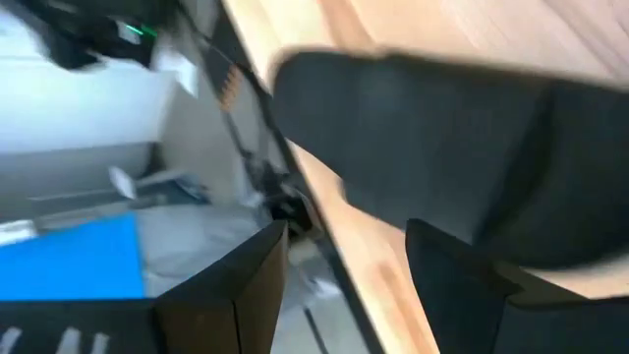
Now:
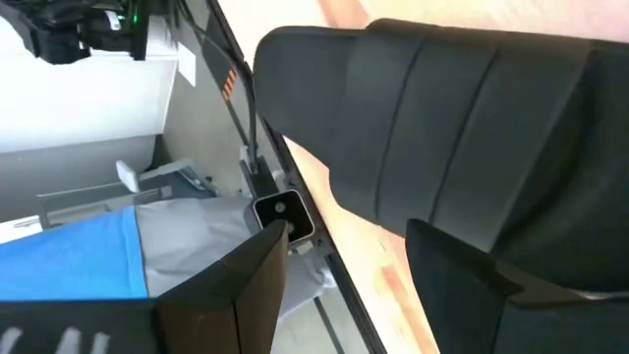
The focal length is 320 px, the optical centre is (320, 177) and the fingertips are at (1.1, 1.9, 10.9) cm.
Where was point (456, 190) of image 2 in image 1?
[443, 190]
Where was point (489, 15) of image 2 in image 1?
[468, 40]
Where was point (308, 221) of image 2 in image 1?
[308, 221]
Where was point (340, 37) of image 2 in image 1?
[353, 64]
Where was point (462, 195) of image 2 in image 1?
[448, 194]
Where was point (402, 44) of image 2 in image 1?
[405, 72]
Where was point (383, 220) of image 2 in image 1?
[384, 214]
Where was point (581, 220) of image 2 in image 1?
[544, 216]
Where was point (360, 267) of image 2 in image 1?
[359, 264]
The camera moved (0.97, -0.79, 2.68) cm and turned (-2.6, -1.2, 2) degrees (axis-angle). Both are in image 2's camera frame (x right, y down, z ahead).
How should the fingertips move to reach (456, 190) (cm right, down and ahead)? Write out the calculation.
In image 1: (443, 190)
Lens distortion: small
With the camera's turn undone = (443, 190) rotated by (2.6, 1.2, -2) degrees = (451, 171)
Shift in y = 171 − 190 = -19 px
Pixels from centre = 171 − 177 = -6 px
Depth = (focal length × move down − pixels from centre × move ahead) ÷ shift = (320 × (-0.79) − (-6) × 2.68) ÷ (-19) = (-252.8 − (-16.08)) ÷ (-19) = -236.72 ÷ (-19) = 12.5 cm
Right of the camera = (x − centre x) × depth ÷ focal length = (456 − 320) × 12.5 ÷ 320 = 5.3 cm
Down from the camera = (y − centre y) × depth ÷ focal length = (190 − 177) × 12.5 ÷ 320 = 0.5 cm
From the fingertips = (right, down, depth) − fingertips = (5.3, 0.5, 12.5) − (1.1, 1.9, 10.9) = (4.2, -1.4, 1.6) cm
Would the fingertips close on that exact spot? no
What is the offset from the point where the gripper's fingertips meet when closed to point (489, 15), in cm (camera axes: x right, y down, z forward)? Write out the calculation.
In image 1: (468, 40)
Lens distortion: small, but the point shifts too little to triangulate reliably
Depth by eye ≈ 14.2 cm
Right of the camera ≈ 7.6 cm
Down from the camera ≈ -7.3 cm
From the fingertips = (right, down, depth) − fingertips = (7.6, -7.3, 14.2) − (1.1, 1.9, 10.9) = (6.5, -9.2, 3.3) cm
Would the fingertips close on that exact spot? no
